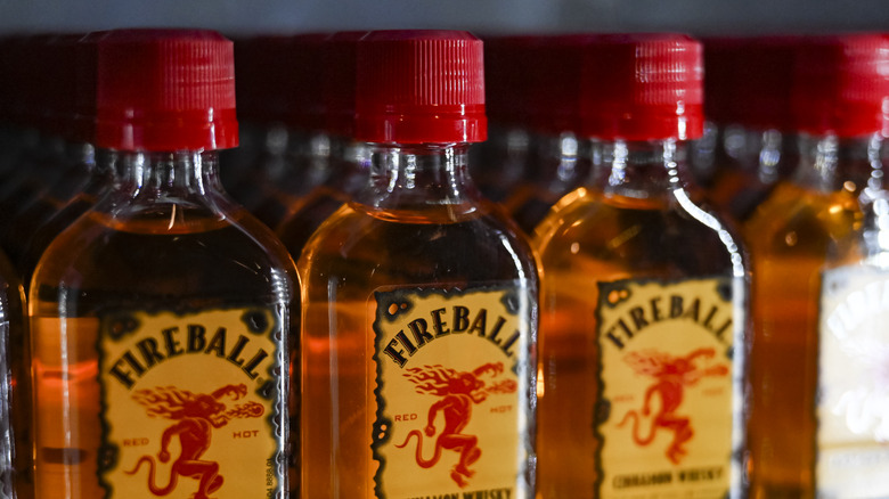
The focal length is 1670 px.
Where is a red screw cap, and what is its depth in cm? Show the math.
Position in the image: (165, 90)
Opposite edges: (96, 83), (234, 98)
Apparent size = sqrt((234 - 96)^2 + (98 - 83)^2) = 139 px
Physical size ≈ 2.1 cm
Distance = focal length * physical size / apparent size = 1670 * 2.1 / 139 = 25.2 cm
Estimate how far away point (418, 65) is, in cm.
25.9
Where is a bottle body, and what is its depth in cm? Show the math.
Position in the image: (417, 338)
Opposite edges: (410, 496), (417, 147)
Apparent size = sqrt((417 - 410)^2 + (496 - 147)^2) = 349 px
Physical size ≈ 5.7 cm
Distance = focal length * physical size / apparent size = 1670 * 5.7 / 349 = 27.3 cm
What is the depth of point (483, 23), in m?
0.375
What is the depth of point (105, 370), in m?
0.256
